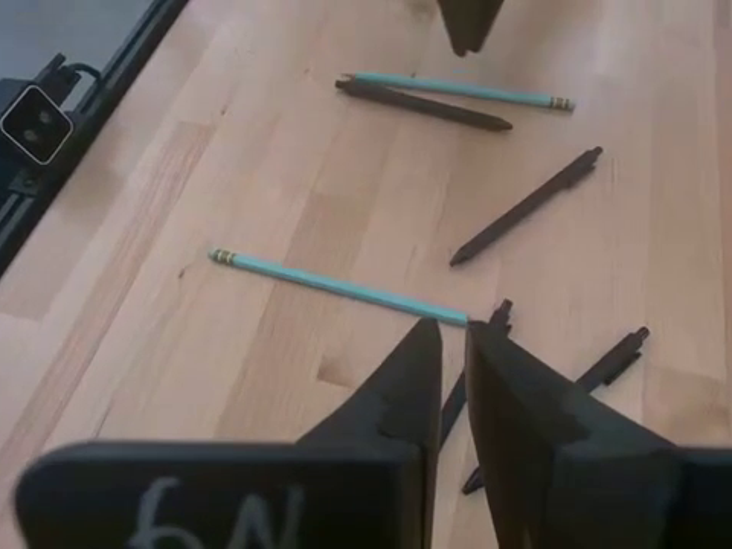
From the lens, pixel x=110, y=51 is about forty-five centimetres away.
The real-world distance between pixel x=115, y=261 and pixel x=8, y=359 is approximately eight centimetres.
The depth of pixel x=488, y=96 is thirty-nine centimetres.
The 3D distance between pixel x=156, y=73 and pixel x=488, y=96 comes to twenty-eight centimetres.
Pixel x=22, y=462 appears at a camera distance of twenty-nine centimetres.
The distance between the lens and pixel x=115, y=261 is thirty-five centimetres.
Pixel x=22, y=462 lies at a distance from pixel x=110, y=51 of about thirty-four centimetres.
